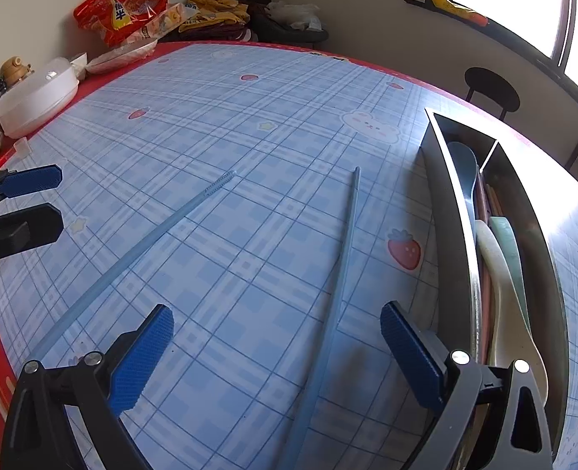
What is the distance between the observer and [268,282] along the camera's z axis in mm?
138

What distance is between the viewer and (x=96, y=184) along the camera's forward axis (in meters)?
0.179

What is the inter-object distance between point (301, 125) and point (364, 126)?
0.218 ft

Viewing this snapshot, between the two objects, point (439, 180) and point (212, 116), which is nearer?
point (439, 180)

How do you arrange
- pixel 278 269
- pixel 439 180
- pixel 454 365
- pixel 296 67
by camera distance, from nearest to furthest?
pixel 454 365 → pixel 278 269 → pixel 439 180 → pixel 296 67

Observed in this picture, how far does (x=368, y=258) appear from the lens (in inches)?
5.87

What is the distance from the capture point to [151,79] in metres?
0.331

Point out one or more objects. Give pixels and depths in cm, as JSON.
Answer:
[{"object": "plaid tablecloth", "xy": [235, 129], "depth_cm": 22.5}]

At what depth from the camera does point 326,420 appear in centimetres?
9.6

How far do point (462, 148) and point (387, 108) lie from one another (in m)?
0.117

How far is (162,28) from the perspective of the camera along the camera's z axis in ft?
1.782

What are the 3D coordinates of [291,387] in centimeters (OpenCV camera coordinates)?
(0.2, 7.2, 10.6)

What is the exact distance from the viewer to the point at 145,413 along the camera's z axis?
3.50 inches

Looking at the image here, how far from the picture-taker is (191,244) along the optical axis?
0.490 feet

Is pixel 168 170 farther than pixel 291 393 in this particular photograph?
Yes

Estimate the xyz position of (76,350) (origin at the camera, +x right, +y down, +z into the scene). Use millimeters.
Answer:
(-124, 69, 101)

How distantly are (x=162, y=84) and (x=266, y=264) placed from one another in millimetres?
348

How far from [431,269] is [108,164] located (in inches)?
11.15
